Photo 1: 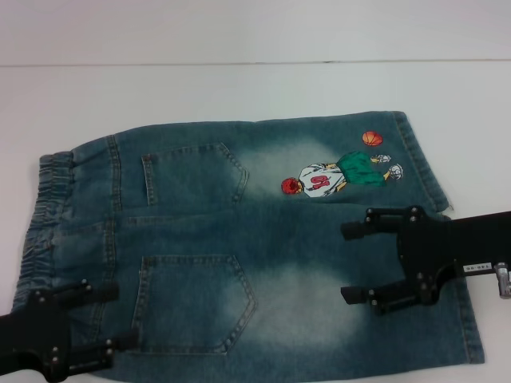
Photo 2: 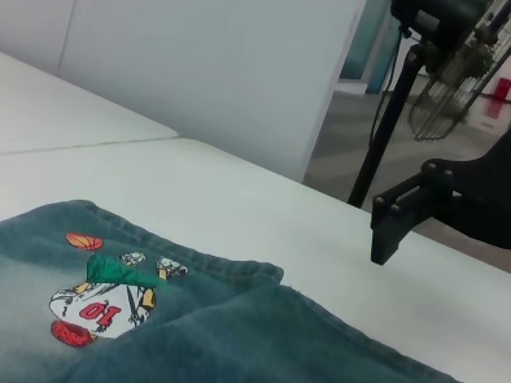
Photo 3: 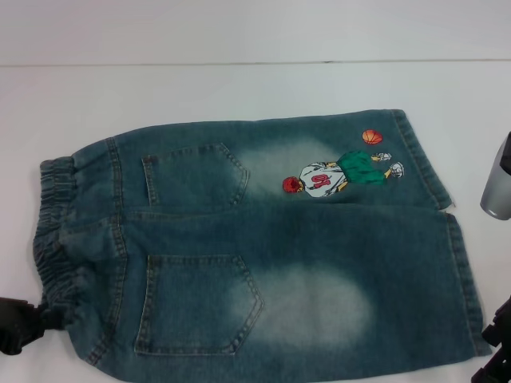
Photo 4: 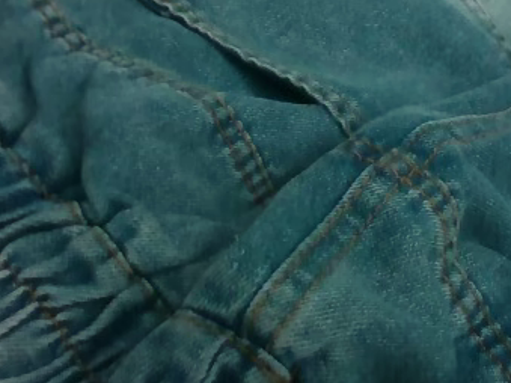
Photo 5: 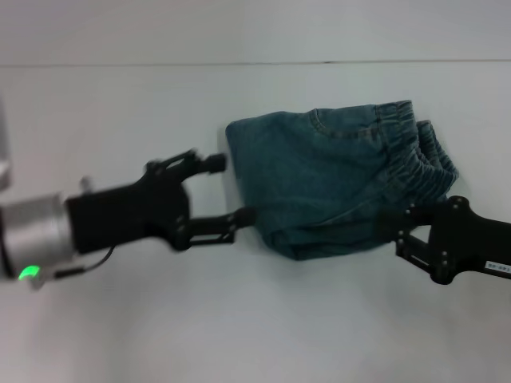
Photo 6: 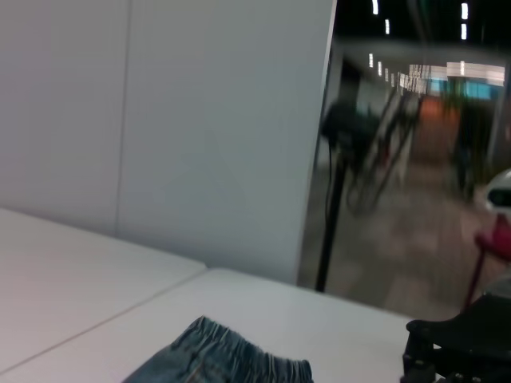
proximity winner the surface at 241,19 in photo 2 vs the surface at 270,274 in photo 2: the surface at 270,274 in photo 2
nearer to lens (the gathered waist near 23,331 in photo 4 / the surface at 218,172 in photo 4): the gathered waist near 23,331 in photo 4
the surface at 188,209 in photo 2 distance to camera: 71.2 centimetres
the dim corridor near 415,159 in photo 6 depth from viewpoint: 378.5 centimetres
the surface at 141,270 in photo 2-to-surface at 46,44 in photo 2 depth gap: 57.6 centimetres
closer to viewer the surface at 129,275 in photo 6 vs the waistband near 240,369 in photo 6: the waistband near 240,369 in photo 6
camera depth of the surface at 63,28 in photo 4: 27.2 centimetres
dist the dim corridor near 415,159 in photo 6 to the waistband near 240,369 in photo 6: 364.3 centimetres
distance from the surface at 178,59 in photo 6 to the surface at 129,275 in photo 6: 40.1 centimetres
